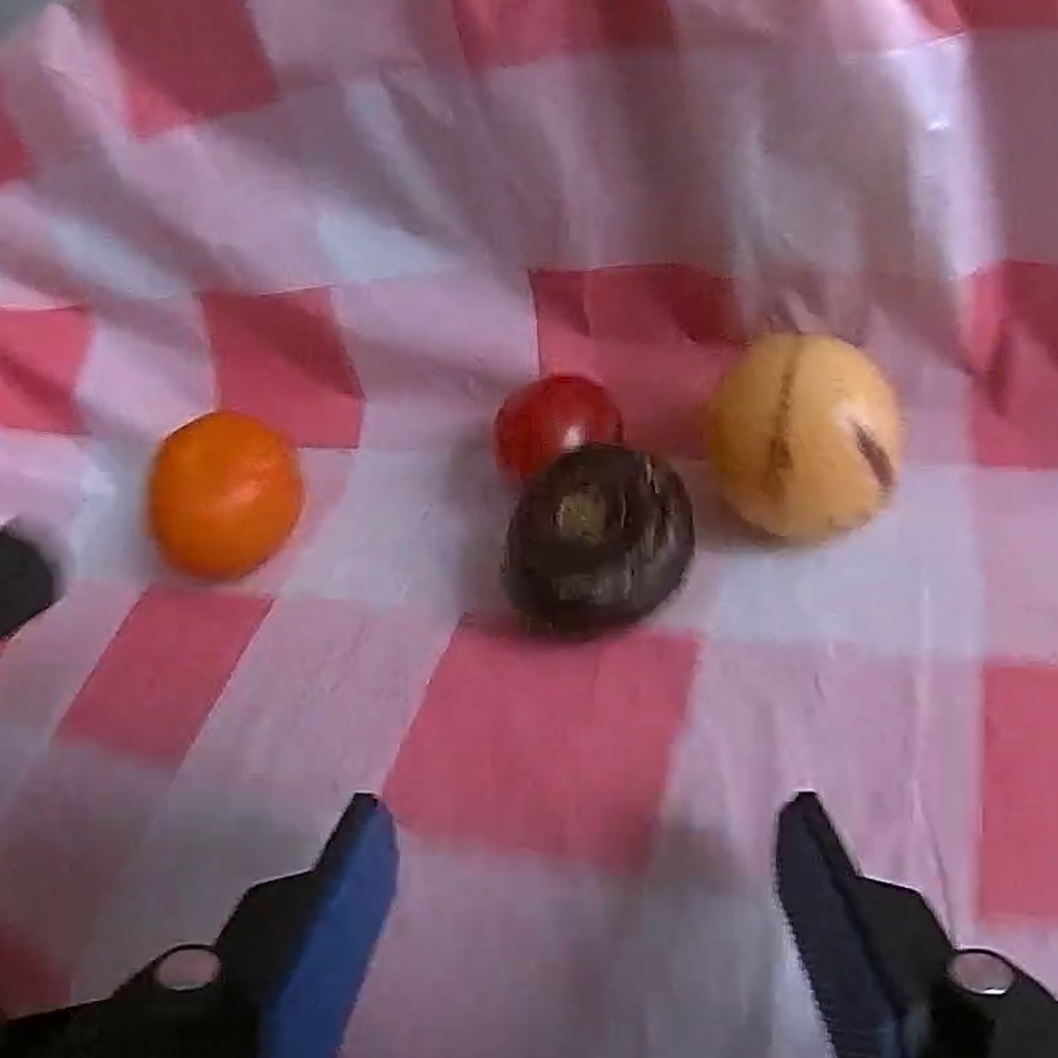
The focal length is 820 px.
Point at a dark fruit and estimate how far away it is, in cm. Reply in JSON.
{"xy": [598, 540], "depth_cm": 16.2}
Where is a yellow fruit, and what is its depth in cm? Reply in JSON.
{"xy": [806, 437], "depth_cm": 15.1}
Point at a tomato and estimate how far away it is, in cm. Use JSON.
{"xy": [554, 414], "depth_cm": 18.6}
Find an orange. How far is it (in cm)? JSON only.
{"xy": [222, 499], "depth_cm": 19.1}
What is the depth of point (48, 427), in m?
0.245
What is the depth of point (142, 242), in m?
0.210
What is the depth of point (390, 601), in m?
0.194
